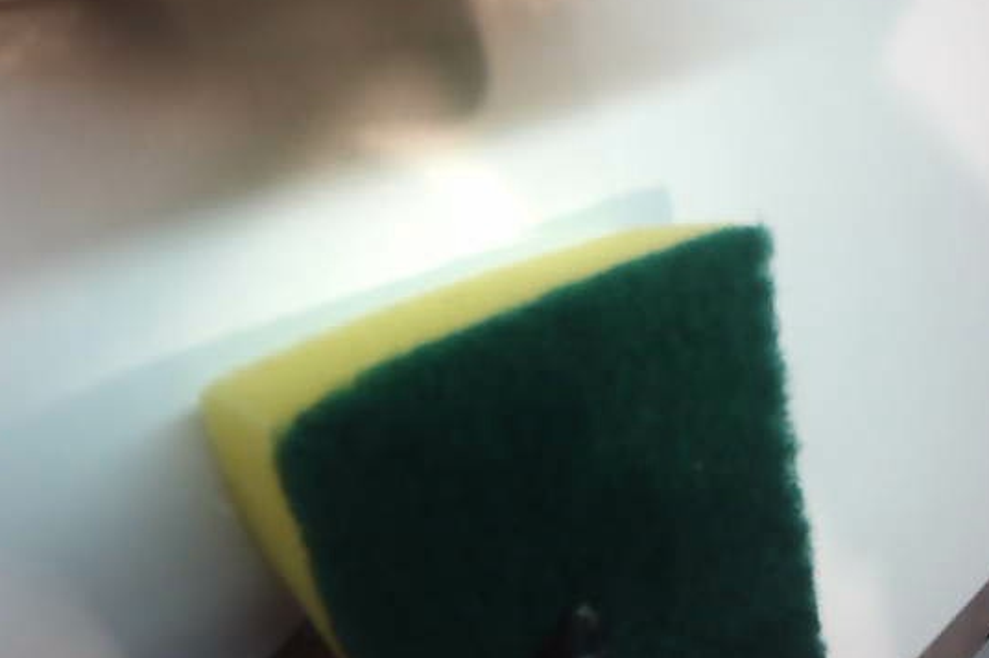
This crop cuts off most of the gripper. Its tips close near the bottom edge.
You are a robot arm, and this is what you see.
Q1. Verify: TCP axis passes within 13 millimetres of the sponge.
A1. No

